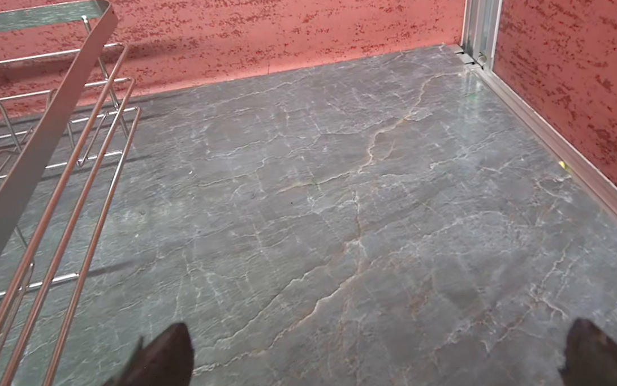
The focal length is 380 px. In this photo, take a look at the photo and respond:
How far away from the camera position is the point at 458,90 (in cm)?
36.3

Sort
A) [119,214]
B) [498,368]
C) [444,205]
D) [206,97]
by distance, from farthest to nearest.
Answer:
[206,97]
[119,214]
[444,205]
[498,368]

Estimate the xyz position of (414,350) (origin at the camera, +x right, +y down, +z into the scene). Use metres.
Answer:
(0.058, 0.077, 0.210)

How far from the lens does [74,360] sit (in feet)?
0.80

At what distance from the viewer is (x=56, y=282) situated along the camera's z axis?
0.920 ft

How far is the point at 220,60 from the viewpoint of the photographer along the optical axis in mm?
458

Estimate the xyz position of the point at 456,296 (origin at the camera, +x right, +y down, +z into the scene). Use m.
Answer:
(0.089, 0.056, 0.224)

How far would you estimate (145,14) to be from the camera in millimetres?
414

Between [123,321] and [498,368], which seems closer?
[498,368]

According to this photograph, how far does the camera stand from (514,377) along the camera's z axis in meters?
0.19

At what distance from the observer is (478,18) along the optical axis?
0.44 m

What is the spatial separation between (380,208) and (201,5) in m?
0.29

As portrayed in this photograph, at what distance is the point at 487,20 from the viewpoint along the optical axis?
0.44 meters

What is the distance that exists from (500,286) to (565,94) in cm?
24.5

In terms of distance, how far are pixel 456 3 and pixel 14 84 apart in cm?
51.4

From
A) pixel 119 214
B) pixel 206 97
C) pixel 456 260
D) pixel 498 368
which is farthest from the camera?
pixel 206 97

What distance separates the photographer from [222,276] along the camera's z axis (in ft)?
0.86

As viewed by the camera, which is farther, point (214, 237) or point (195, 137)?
point (195, 137)

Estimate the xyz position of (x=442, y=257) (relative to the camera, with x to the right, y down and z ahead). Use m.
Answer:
(0.087, 0.038, 0.243)

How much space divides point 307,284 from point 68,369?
5.06 inches

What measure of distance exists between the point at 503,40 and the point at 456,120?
0.628ft

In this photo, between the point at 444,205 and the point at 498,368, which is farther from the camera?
the point at 444,205

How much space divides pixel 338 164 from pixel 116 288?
0.547 feet
